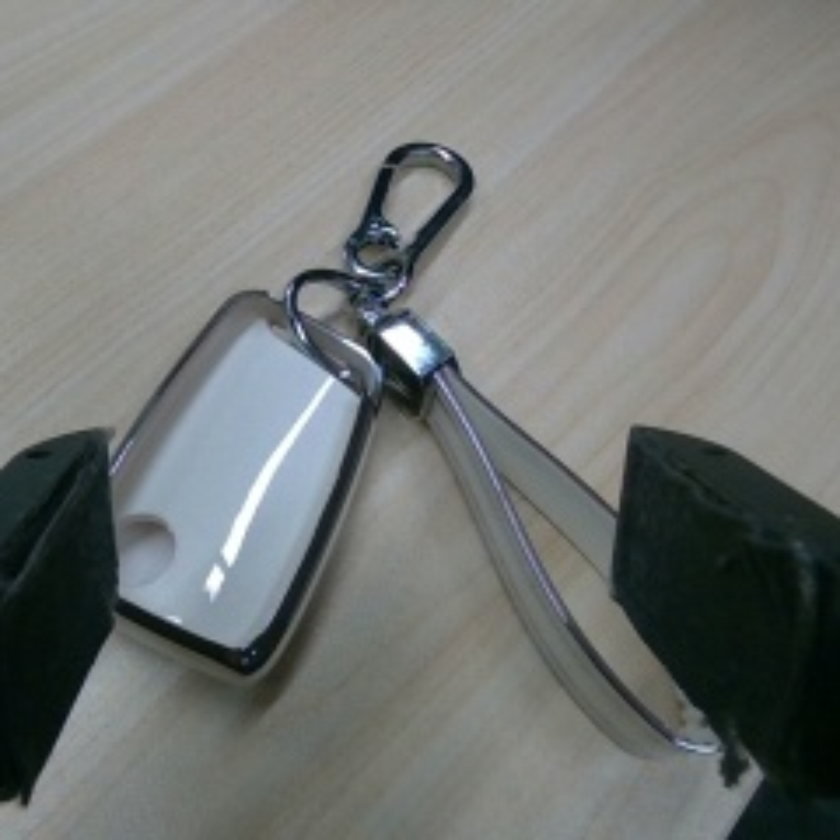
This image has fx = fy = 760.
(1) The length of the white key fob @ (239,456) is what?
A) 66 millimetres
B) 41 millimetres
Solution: A
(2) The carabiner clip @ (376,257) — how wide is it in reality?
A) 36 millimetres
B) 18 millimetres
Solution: B
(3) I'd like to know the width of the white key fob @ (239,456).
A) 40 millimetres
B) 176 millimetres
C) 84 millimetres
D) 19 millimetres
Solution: A
